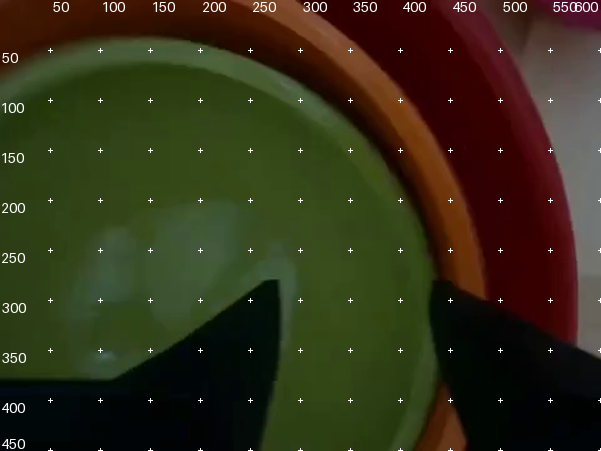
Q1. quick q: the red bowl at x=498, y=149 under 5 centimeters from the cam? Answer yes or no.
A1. no

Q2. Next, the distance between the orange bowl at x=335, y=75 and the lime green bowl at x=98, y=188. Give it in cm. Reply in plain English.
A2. They're about 11.1 centimeters apart.

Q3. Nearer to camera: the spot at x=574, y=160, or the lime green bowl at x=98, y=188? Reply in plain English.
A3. Going with the lime green bowl at x=98, y=188.

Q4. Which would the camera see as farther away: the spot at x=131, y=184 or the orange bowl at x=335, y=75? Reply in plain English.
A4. The farther one is the spot at x=131, y=184.

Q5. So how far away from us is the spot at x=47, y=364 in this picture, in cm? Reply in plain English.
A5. 16.5 centimeters from the camera.

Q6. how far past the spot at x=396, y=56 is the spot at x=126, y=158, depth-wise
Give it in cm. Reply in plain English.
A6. Estimated 4.8 centimeters.

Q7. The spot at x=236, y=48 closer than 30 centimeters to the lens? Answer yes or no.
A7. yes

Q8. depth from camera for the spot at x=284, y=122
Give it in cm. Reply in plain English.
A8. The camera is 14.1 centimeters from the spot at x=284, y=122.

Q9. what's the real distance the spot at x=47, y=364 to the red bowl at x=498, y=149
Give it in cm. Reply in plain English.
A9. The distance is about 18.2 centimeters.

